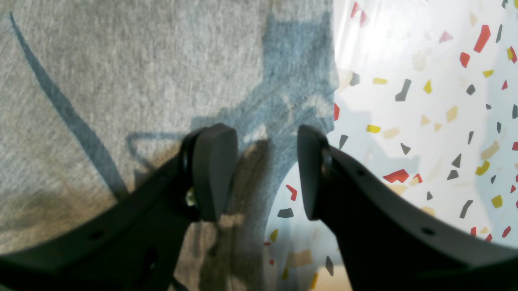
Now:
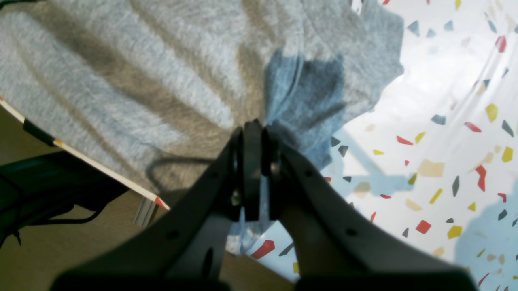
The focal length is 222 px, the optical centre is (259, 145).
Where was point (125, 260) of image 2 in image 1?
on the gripper
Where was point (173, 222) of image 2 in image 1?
on the gripper
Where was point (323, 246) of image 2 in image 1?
on the gripper
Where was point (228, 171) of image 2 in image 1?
on the gripper
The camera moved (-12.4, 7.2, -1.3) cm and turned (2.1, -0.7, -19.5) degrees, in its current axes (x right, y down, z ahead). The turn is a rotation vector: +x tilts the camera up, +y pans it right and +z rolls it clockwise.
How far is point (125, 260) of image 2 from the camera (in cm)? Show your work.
Match in image 1: it moves with the camera, so can't triangulate
Depth ≈ 4.9 cm
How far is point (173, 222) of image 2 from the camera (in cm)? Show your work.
Match in image 1: it moves with the camera, so can't triangulate
Depth ≈ 6.2 cm
